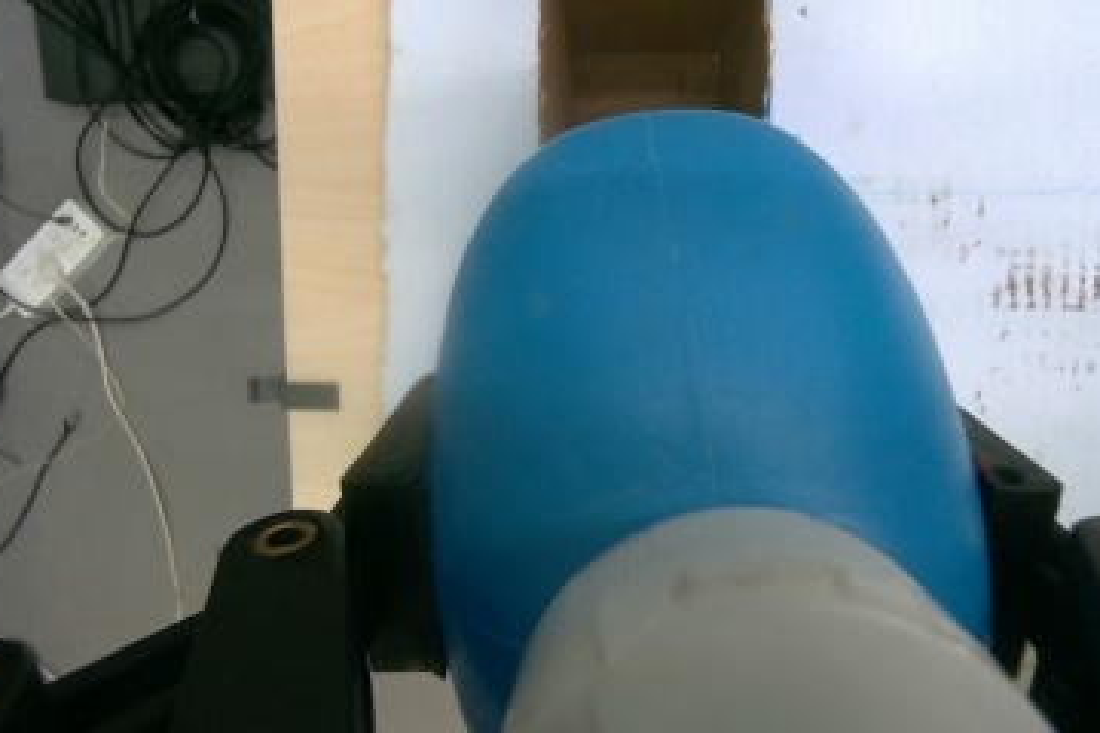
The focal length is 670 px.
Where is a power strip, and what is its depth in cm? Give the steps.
Pixel: (47, 255)
Edges: (32, 239), (74, 279)
Size in the image = sqrt((74 - 32)^2 + (279 - 239)^2) = 58 px
Actual size ≈ 10.3 cm
Distance = focal length * actual size / size in the image = 670 * 10.3 / 58 = 119.0 cm
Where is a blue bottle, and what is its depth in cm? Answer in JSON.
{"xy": [689, 368], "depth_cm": 7.0}
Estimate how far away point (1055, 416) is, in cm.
46.8
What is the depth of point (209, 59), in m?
1.12
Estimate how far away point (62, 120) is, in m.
1.18
